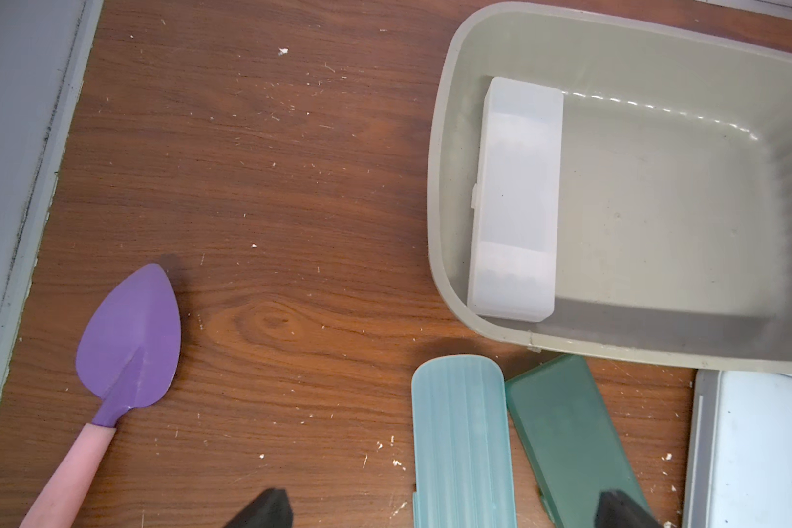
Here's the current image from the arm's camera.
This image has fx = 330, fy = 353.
Work out where to send the fingers, relative to themselves, to reach the light blue ribbed pencil case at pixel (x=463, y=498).
(1) right by 2 cm, down by 15 cm and forward by 10 cm
(2) right by 2 cm, up by 15 cm and forward by 10 cm
Answer:
1
